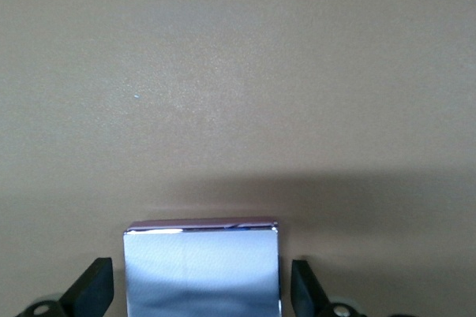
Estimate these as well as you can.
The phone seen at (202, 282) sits 2.0 centimetres from the gripper's fingertips.
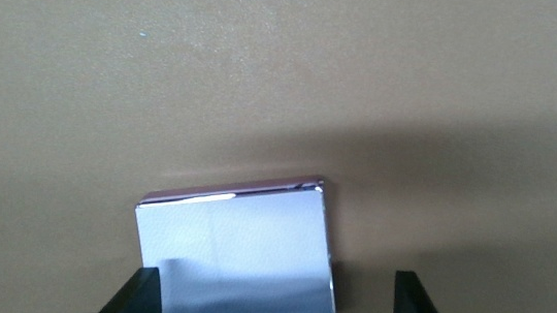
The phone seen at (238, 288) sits 1.8 centimetres from the gripper's fingertips.
